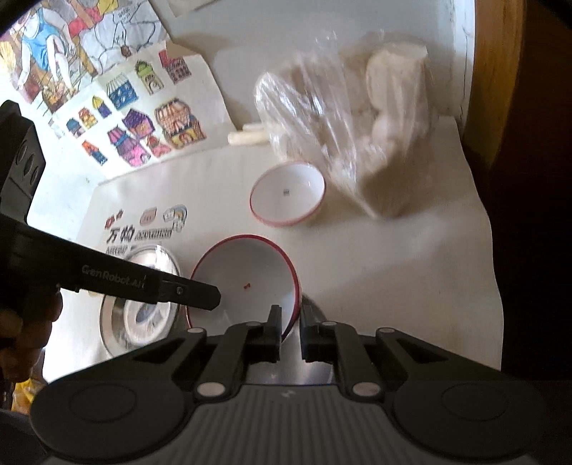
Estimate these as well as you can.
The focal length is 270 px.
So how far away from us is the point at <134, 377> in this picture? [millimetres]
It's 54 millimetres away.

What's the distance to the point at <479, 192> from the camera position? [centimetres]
The depth is 26.1 centimetres.

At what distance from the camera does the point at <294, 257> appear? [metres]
The depth is 0.284 metres.

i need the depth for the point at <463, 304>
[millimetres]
Roughly 201 millimetres.

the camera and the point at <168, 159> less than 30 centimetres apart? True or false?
False

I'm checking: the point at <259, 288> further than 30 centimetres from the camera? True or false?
False

